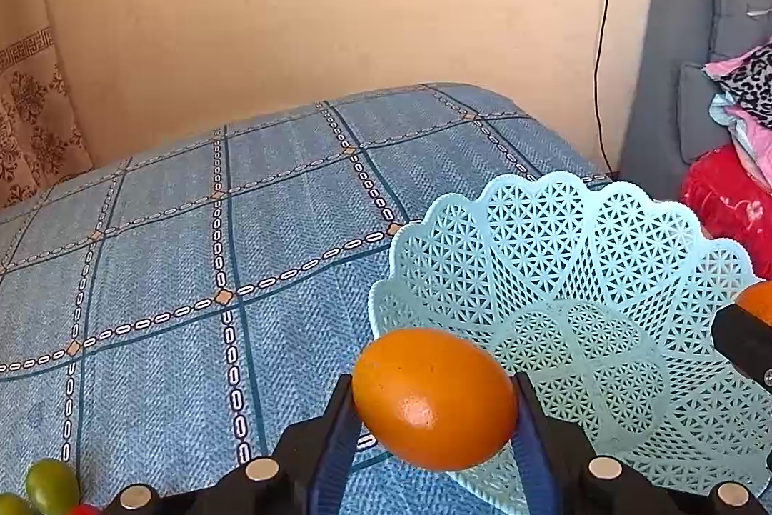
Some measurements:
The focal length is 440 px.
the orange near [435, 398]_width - 4 cm
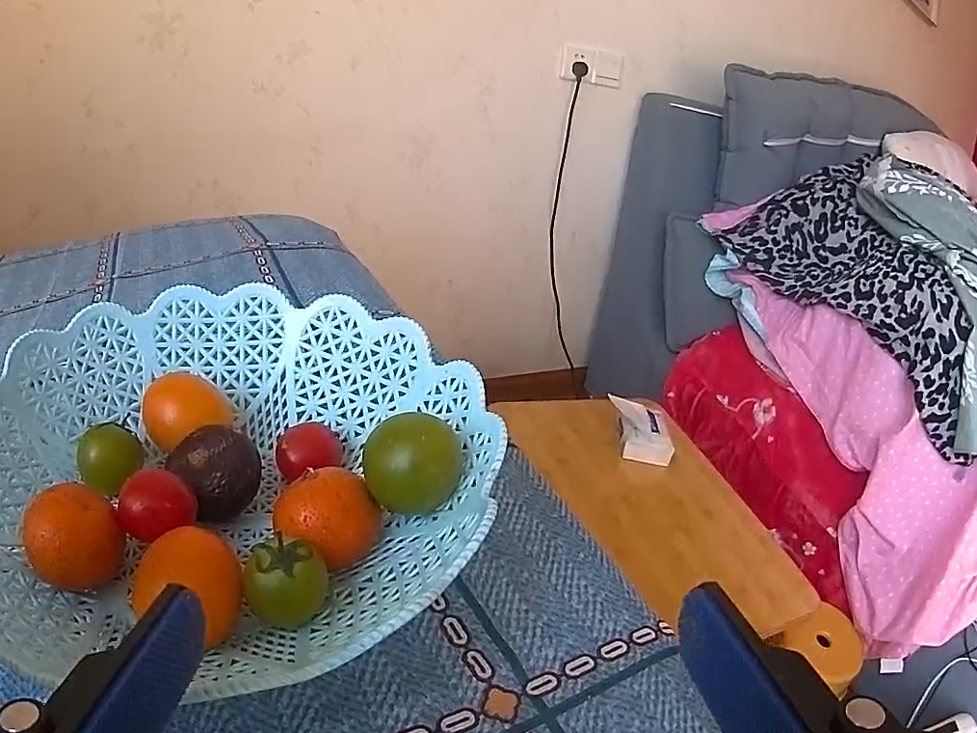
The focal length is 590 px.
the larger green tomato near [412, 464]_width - 3 cm
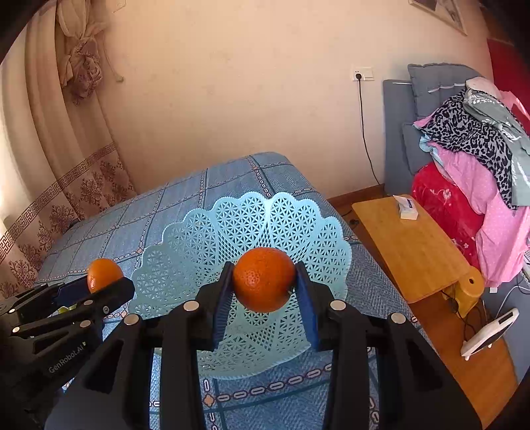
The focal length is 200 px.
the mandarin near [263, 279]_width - 3 cm
